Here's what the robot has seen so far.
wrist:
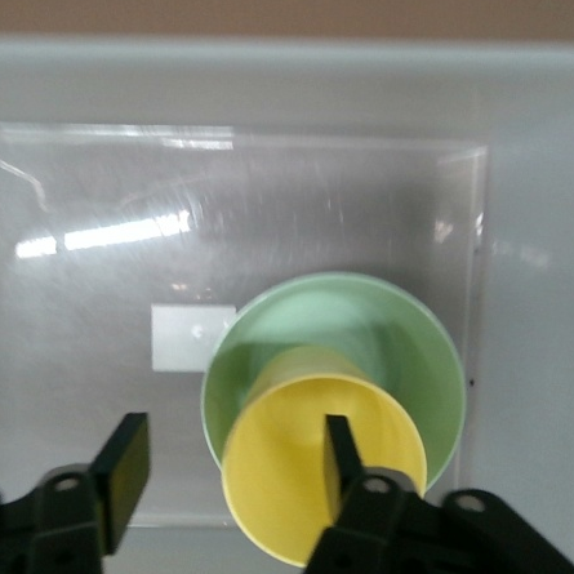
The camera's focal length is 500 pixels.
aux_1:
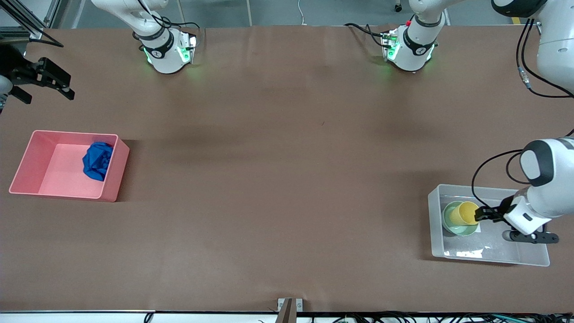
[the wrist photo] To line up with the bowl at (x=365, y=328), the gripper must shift right.
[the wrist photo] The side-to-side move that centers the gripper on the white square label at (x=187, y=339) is 0.032 m left.
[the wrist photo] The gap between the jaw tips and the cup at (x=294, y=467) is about 0.087 m.
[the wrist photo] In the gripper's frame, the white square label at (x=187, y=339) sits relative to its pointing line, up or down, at 0.015 m up.
